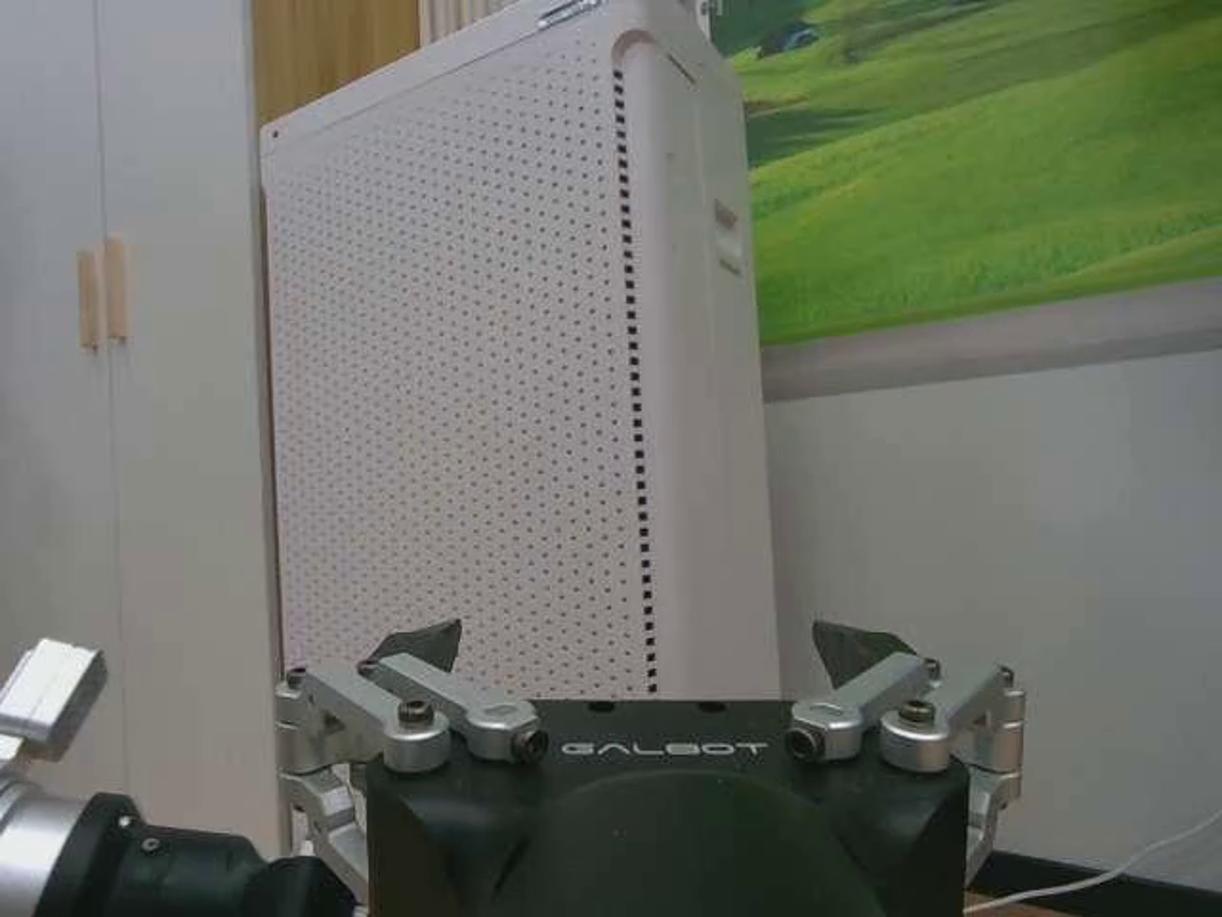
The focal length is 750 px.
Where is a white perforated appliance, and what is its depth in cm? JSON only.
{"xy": [516, 348], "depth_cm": 73.4}
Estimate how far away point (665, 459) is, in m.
0.666
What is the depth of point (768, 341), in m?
1.142
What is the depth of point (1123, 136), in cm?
90.3
